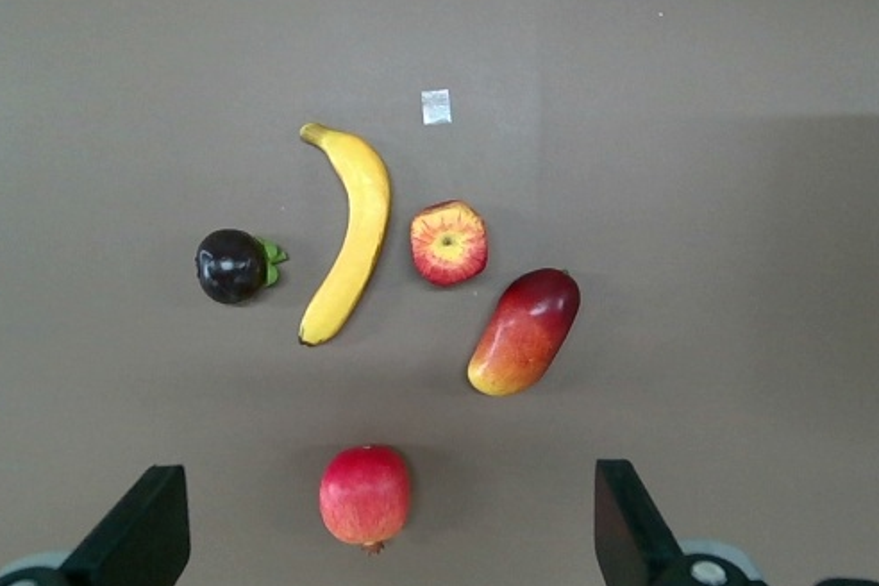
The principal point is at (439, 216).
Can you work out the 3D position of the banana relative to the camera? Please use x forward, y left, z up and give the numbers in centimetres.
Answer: [58.7, 7.3, 5.1]
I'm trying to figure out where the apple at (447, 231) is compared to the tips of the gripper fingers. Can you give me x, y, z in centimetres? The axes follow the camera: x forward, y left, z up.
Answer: [39.1, -1.7, 5.1]
